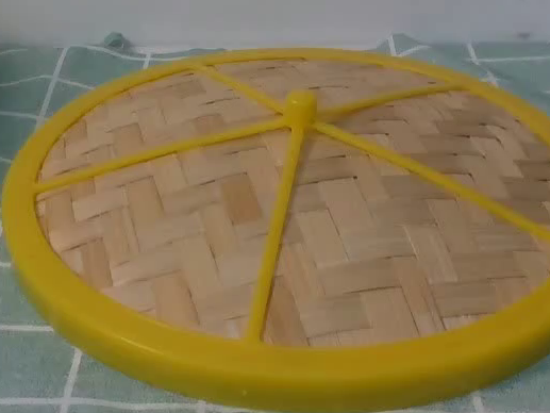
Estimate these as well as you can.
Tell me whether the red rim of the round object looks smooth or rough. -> The rim looks smooth, but it is yellow rather than red.
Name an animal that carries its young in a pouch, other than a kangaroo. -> A wombat carries its young in a pouch.
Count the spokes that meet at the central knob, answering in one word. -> Five
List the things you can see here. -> Woven lid, checked cloth, pale wall
Tell me if the woven lid seen at <331, 238> is beyond 20 cm from the camera. (Y/N) -> Y
